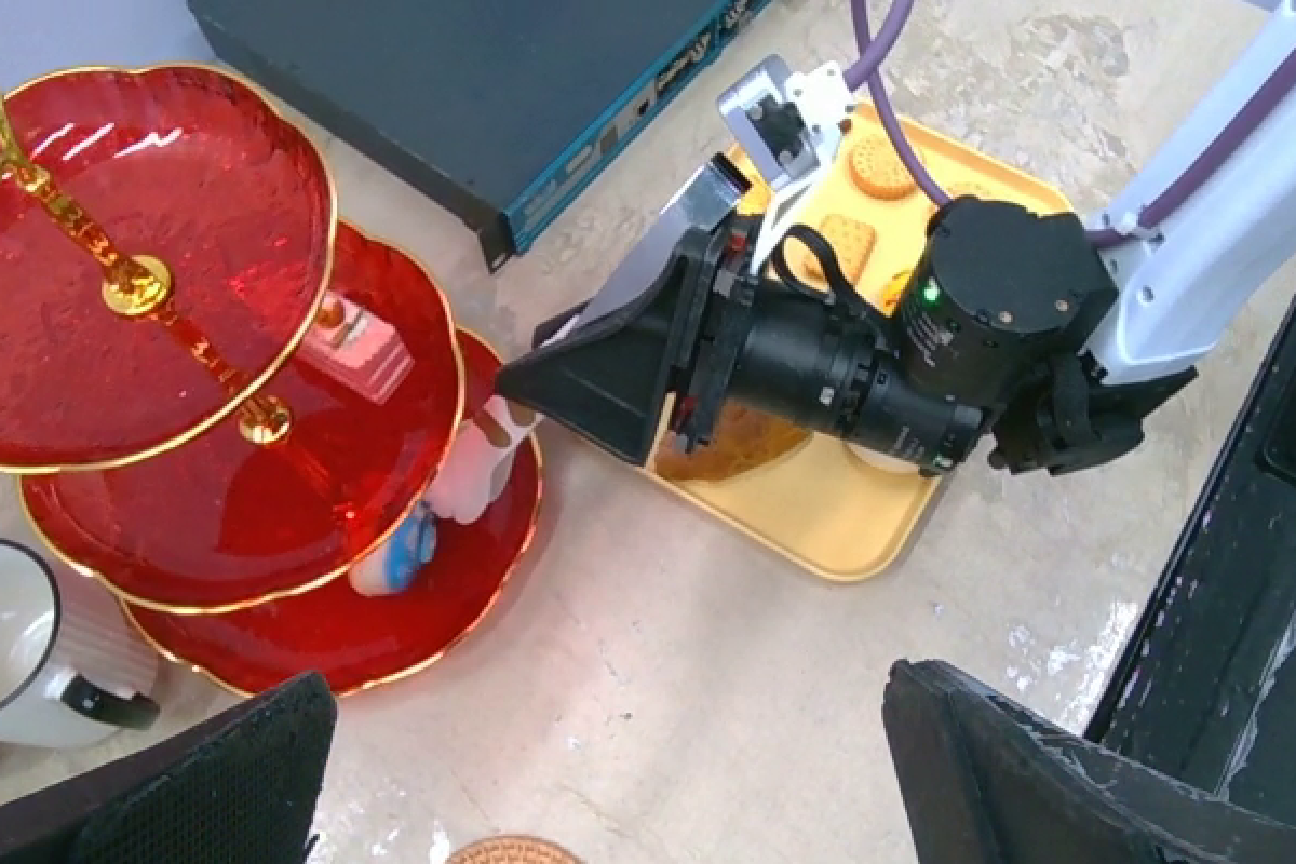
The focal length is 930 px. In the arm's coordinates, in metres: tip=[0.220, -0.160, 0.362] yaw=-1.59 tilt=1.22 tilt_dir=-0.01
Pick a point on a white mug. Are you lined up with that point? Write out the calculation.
White mug: pixel (1, 649)
Spot straight below the gripper: (676, 837)
Error right in the picture ≈ -0.314 m
Error up in the picture ≈ 0.077 m
Picture right, in the arm's axes = (cos(yaw), sin(yaw)) = (cos(-1.59), sin(-1.59)) = (-0.019, -1.000)
Picture up, in the arm's axes = (-sin(yaw), cos(yaw)) = (1.000, -0.019)
Move = error right × picture right + error up × picture up = -0.314 × (-0.019, -1.000) + 0.077 × (1.000, -0.019) = (0.083, 0.313) m
Goal = tip + move = (0.220, -0.160) + (0.083, 0.313) = (0.303, 0.153) m
Length of the move = √(0.083² + 0.313²) = 0.324 m
Lined up (within 0.02 m)? 0.324 ≥ 0.02, so no
